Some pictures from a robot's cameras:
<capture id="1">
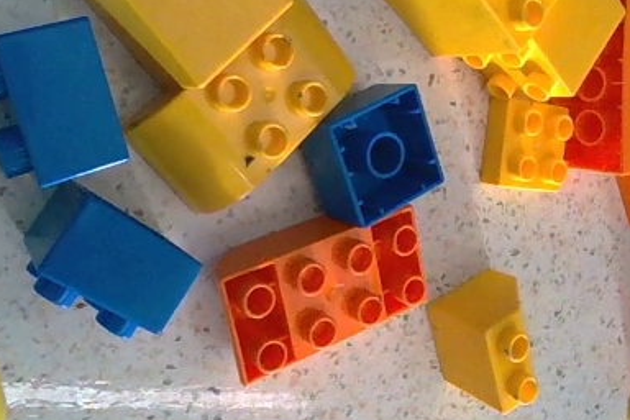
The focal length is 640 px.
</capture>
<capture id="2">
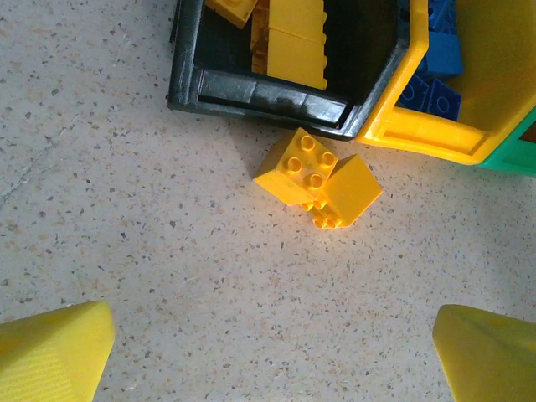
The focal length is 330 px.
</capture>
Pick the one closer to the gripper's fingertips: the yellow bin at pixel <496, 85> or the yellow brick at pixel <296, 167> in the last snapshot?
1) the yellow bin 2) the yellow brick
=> 2) the yellow brick
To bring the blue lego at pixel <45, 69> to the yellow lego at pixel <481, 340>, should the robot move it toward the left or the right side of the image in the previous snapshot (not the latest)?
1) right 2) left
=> 1) right
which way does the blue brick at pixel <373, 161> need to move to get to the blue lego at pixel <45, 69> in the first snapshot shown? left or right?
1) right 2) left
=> 2) left
